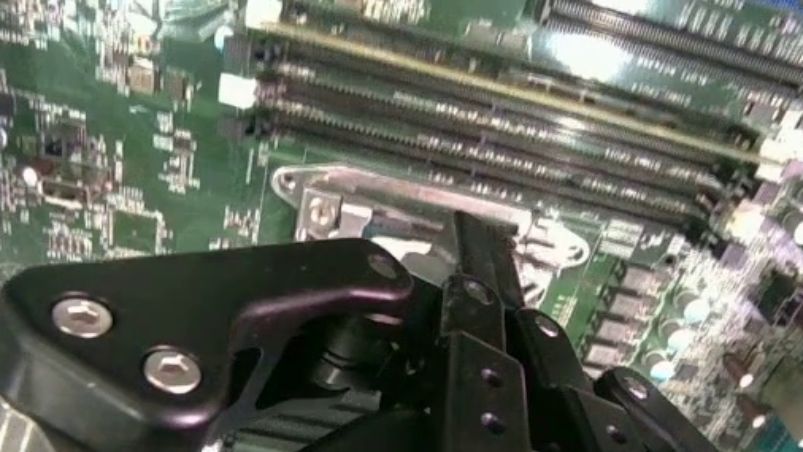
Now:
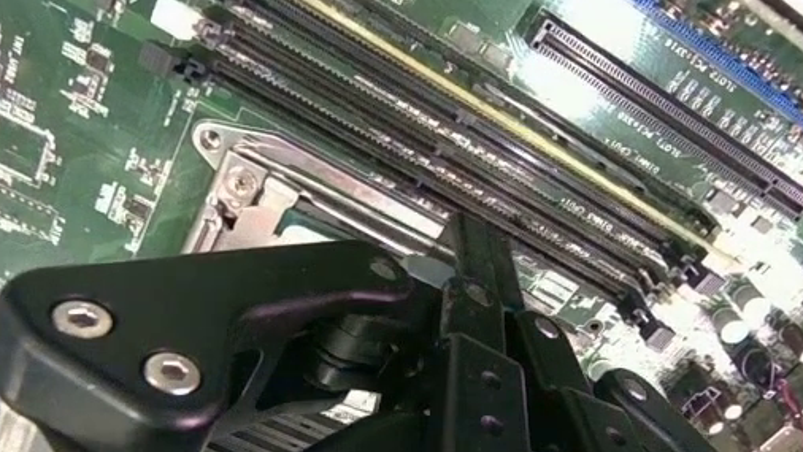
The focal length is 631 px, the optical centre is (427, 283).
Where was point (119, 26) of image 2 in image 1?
[193, 110]
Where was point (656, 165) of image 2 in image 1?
[686, 97]
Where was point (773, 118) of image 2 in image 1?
[789, 21]
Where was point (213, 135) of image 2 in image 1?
[288, 179]
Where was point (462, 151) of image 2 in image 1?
[504, 134]
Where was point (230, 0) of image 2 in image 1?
[276, 62]
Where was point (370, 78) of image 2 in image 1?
[408, 93]
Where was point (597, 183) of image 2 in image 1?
[633, 129]
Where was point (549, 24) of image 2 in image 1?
[552, 0]
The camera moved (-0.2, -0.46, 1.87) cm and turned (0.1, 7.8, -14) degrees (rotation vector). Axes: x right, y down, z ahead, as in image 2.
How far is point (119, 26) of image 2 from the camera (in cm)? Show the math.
In image 1: (193, 110)
Lens distortion: small
Without the rotation = (193, 110) rotated by (-0.1, -7.8, 14) degrees = (144, 36)
Parallax in x = 144 - 119 = 25 px
Pixels from centre = 144 - 427 = -283 px
Depth = (focal length * move right - pixels from centre * move ahead) / parallax = (631 * (-0.2) - (-283) * 1.87) / 25 = (-126.2 - (-529.21)) / 25 = 403.01 / 25 = 16.1 cm
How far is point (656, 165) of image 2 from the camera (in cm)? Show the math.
In image 1: (686, 97)
Lens distortion: small
Without the rotation = (686, 97) rotated by (-0.1, -7.8, 14) degrees = (626, 162)
Parallax in x = 626 - 656 = -30 px
Pixels from centre = 626 - 427 = 199 px
Depth = (focal length * move right - pixels from centre * move ahead) / parallax = (631 * (-0.2) - 199 * 1.87) / (-30) = (-126.2 - 372.13) / (-30) = -498.33 / (-30) = 16.6 cm
